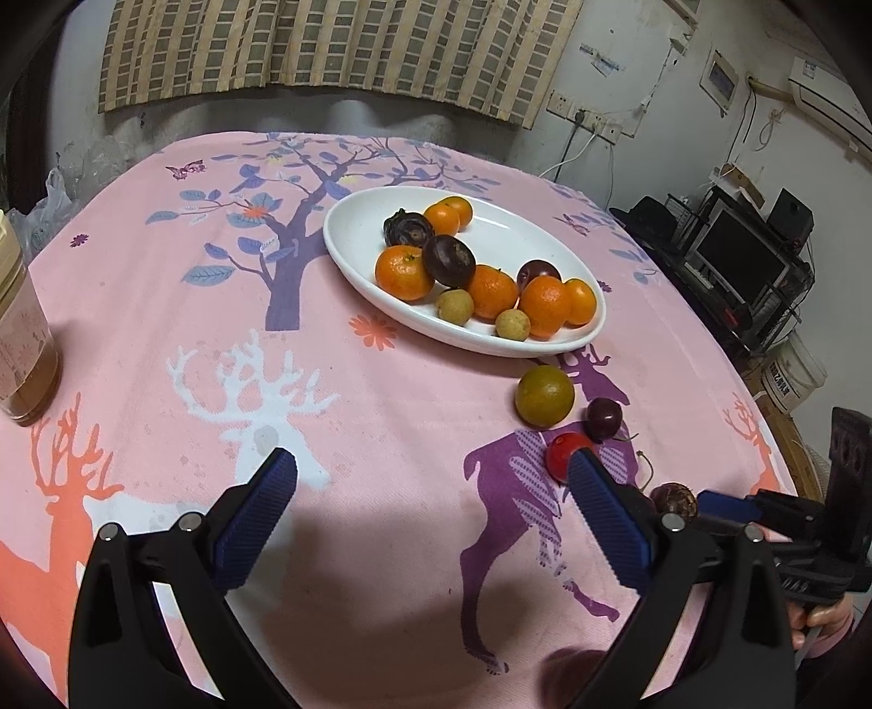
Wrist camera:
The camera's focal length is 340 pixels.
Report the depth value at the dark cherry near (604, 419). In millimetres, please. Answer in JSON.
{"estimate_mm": 196}
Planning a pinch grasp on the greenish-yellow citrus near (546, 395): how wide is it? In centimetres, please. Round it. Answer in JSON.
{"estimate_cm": 4}
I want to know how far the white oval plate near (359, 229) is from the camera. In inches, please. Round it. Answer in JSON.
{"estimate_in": 11}
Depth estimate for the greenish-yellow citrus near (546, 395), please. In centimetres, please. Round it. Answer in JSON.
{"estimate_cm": 19}
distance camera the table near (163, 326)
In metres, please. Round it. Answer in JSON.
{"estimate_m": 0.17}
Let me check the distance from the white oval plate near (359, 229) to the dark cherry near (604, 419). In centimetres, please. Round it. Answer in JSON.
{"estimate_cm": 26}
